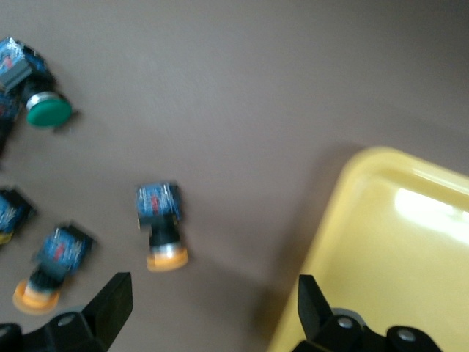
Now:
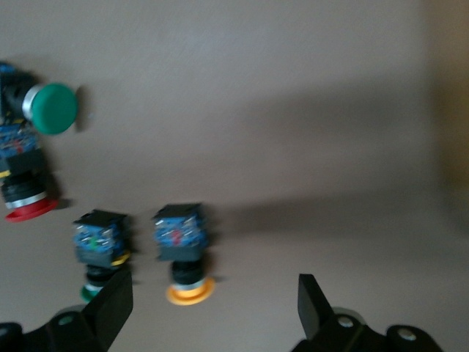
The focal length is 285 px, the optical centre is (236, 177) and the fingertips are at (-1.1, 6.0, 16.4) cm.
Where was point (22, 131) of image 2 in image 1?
[12, 104]
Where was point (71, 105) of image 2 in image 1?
[62, 117]
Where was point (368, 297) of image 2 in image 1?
out of view
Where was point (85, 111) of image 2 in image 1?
[70, 124]
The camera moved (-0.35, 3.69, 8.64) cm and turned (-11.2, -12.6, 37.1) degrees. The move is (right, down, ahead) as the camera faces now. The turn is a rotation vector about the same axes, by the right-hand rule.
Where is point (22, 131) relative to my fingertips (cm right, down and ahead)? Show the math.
Match in image 1: (12, 104)
Lens distortion: small
Without the rotation = (12, 104) rotated by (11.2, 12.6, -37.1) degrees = (79, 178)
Shift in x = 79 - 22 = 57 px
Pixels from centre = 79 - 236 = -157 px
Depth = (focal length * move right - pixels from centre * move ahead) / shift = (285 * (-0.35) - (-157) * 8.64) / 57 = (-99.75 - (-1356.48)) / 57 = 1256.73 / 57 = 22.0 cm
Right of the camera ~ -16.8 cm
Down from the camera ~ -3.6 cm
Offset = (right, down, depth) - fingertips = (-16.8, -3.6, 22.0) - (-1.1, 6.0, 16.4) = (-15.7, -9.6, 5.6) cm
Between the fingers? no
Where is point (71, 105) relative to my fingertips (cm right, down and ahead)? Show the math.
Match in image 1: (62, 117)
Lens distortion: small
Without the rotation = (62, 117) rotated by (11.2, 12.6, -37.1) degrees = (116, 161)
Shift in y = 161 - 105 = 56 px
Pixels from centre = 161 - 177 = -16 px
Depth = (focal length * move down - pixels from centre * move ahead) / shift = (285 * 3.69 - (-16) * 8.64) / 56 = (1051.65 - (-138.24)) / 56 = 1189.89 / 56 = 21.2 cm
Right of the camera = (x - centre x) * depth / focal length = (71 - 236) * 21.2 / 285 = -12.3 cm
Down from the camera = (y - centre y) * depth / focal length = (105 - 177) * 21.2 / 285 = -5.4 cm
Offset = (right, down, depth) - fingertips = (-12.3, -5.4, 21.2) - (-1.1, 6.0, 16.4) = (-11.2, -11.4, 4.8) cm
Between the fingers? no
